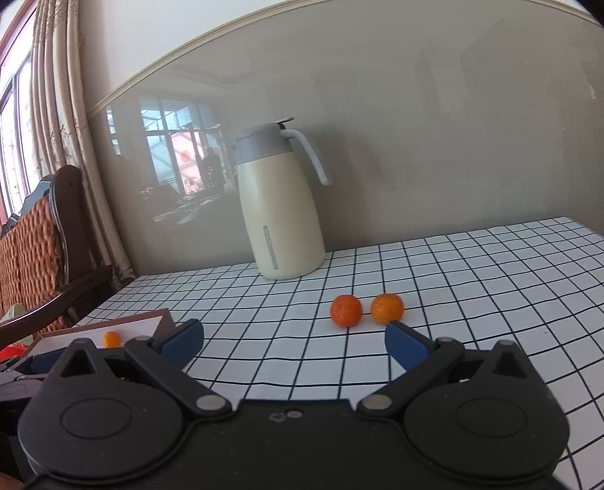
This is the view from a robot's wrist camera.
[request] what depth is the black-gridded white tablecloth seen at (472, 287) at
[reply] About 323 mm.
[request] If I drew a straight line from the black-gridded white tablecloth seen at (472, 287) to the spot at pixel (100, 157), how long would it be?
[reply] 967 mm or so.
[request] Does the spot at pixel (356, 239) sit beyond the 1000 mm mark from the camera?
[reply] No.
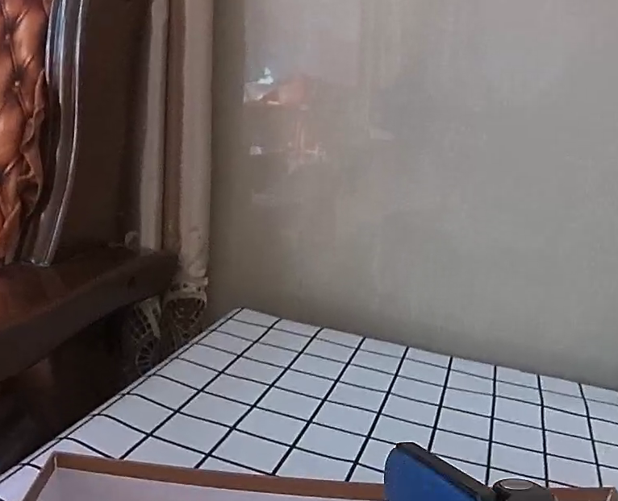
[request] what depth is the spot at pixel (139, 327) at
[reply] About 658 mm.
[request] If I drew a straight line from the checked worktop seen at (351, 390) to the spot at pixel (607, 193), how long would it be?
[reply] 324 mm or so.
[request] Does the box seen at (206, 483) sit beyond the 200 mm mark from the camera?
[reply] Yes.
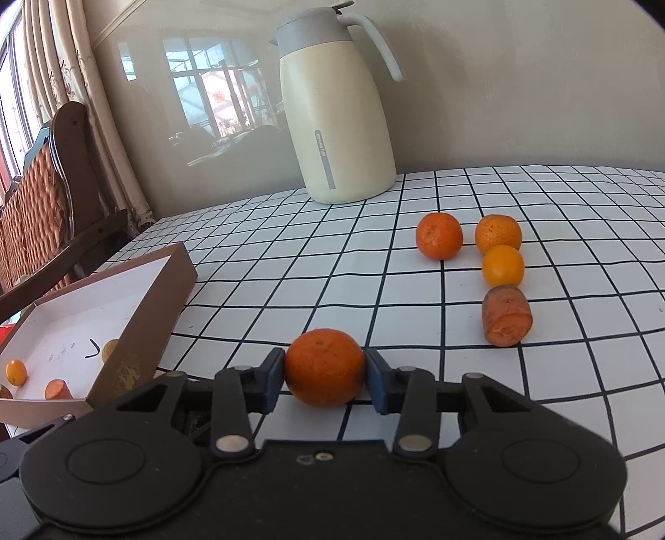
[request] what depth is the orange mandarin seen at (324, 366) at
[reply] About 120 mm.
[request] If I drew a straight line from the cream jug seen at (337, 112) to the carrot stub seen at (506, 317), how long would it be?
[reply] 303 mm or so.
[request] Does the cream jug seen at (337, 112) sit beyond the 800 mm mark from the camera?
[reply] No.
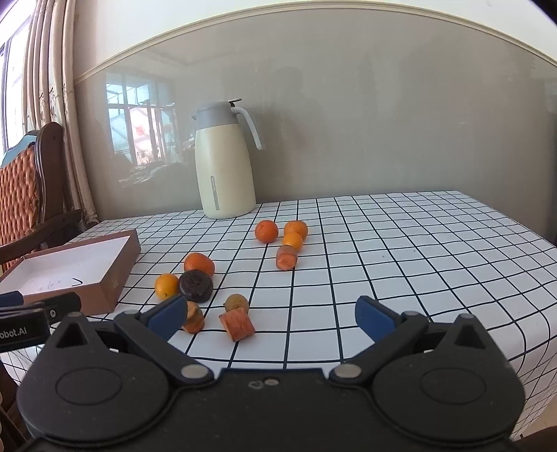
[request] what depth is the orange fruit seen at (199, 264) at
[reply] About 322 mm.
[request] If I drew a straight line from the orange fruit seen at (199, 264) to the dark brown fruit seen at (196, 286), how long would it be?
[reply] 39 mm or so.
[request] Does the orange chunk seen at (237, 325) sit beyond the 300 mm mark from the camera?
[reply] No.
